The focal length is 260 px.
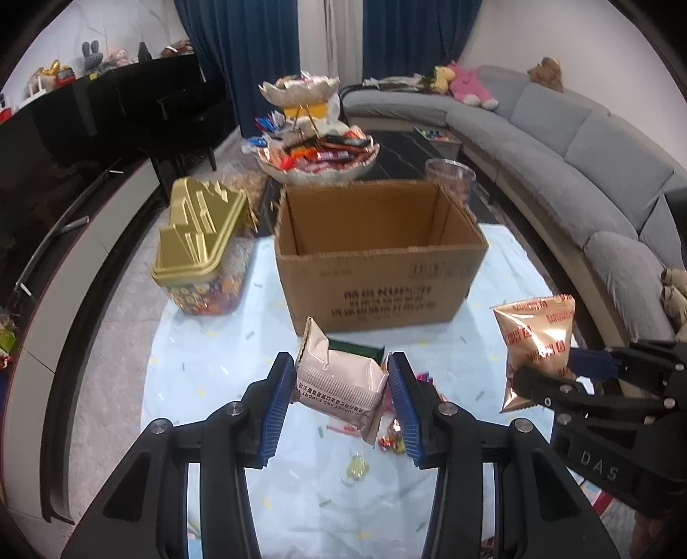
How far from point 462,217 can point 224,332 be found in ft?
1.242

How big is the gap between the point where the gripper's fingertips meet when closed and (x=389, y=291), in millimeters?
182

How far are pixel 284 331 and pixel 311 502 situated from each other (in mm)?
236

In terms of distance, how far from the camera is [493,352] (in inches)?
13.20

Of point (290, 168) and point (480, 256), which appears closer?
point (480, 256)

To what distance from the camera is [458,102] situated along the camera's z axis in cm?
158.4

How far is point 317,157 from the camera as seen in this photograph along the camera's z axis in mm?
504

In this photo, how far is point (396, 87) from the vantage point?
1.574 metres

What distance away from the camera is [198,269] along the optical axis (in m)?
0.319

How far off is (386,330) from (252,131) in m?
2.567

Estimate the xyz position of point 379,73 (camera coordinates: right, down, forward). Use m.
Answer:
(0.371, -2.095, 1.876)

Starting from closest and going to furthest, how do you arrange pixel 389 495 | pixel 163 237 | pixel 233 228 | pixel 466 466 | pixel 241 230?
pixel 466 466 → pixel 389 495 → pixel 163 237 → pixel 233 228 → pixel 241 230

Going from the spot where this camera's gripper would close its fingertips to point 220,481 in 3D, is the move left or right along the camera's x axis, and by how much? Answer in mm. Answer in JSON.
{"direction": "left", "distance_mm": 28}

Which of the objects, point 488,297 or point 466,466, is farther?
point 488,297

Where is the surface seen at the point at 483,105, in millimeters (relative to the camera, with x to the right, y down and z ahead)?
(1186, -1548, 1551)

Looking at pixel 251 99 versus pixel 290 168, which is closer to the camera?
pixel 290 168

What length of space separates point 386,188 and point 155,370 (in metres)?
0.446

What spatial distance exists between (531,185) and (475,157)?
608mm

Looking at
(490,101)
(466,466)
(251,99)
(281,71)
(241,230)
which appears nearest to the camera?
(466,466)

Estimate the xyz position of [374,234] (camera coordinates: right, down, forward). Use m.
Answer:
(0.053, -0.093, 0.413)

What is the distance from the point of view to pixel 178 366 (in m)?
0.334

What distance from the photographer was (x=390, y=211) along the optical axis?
1.252ft

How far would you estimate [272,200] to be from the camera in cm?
61.0

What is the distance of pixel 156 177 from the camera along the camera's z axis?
1264 mm

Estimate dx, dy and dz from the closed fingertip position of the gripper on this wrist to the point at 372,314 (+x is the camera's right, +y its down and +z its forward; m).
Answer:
(0.042, -0.006, 0.206)

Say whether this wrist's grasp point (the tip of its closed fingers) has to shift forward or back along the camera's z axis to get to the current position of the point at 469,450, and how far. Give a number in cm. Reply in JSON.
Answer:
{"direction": "back", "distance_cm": 7.6}

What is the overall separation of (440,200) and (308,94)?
382 millimetres
